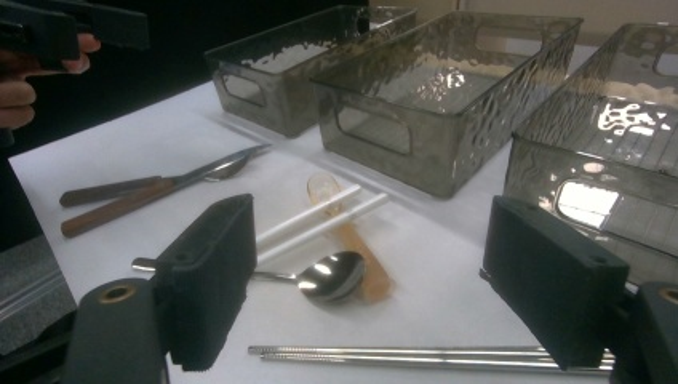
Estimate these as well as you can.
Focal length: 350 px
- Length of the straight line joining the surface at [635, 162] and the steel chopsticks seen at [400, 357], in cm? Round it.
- 26 centimeters
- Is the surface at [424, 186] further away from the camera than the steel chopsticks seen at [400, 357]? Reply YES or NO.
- YES
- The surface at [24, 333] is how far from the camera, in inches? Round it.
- 39 inches
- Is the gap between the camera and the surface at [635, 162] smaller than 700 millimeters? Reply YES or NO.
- YES
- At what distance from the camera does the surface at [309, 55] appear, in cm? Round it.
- 56 centimeters
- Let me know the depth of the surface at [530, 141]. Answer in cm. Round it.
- 20 centimeters
